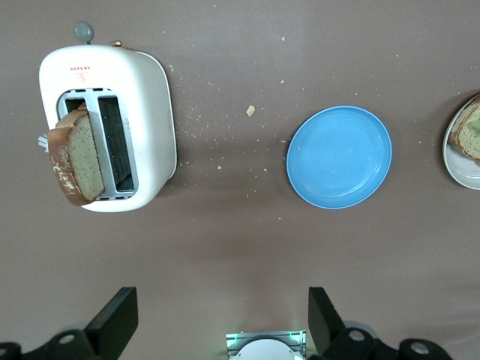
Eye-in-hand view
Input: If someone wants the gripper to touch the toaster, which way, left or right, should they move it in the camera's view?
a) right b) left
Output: b) left
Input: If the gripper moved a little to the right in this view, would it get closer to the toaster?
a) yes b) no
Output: b) no
